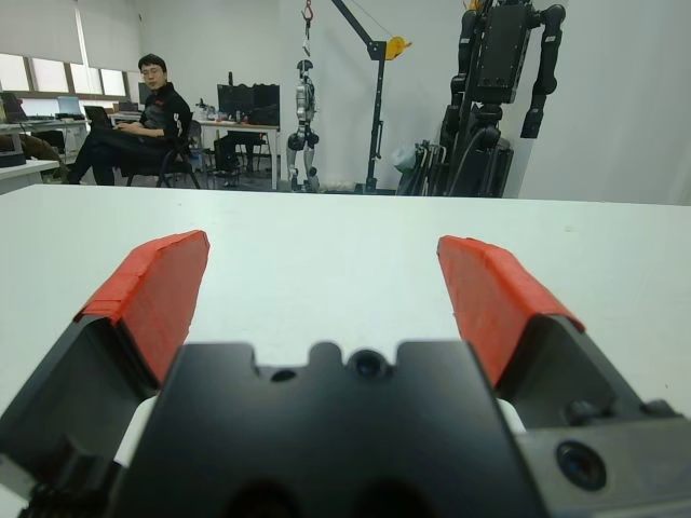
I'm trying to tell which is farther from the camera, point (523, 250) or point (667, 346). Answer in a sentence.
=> Of point (523, 250) and point (667, 346), the one farther from the camera is point (523, 250).
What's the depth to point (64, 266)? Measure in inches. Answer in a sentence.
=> The depth of point (64, 266) is 13.4 inches.
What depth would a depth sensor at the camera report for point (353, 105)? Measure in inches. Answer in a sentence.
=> The estimated depth of point (353, 105) from the camera is 125.1 inches.
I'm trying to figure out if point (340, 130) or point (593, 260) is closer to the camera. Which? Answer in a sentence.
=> Of point (340, 130) and point (593, 260), nearest the camera position is point (593, 260).
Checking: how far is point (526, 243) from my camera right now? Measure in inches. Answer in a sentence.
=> The camera sees point (526, 243) at a depth of 17.1 inches.
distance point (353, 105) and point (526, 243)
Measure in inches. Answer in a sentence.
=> Measured point to point, point (353, 105) and point (526, 243) are 124.7 inches apart.
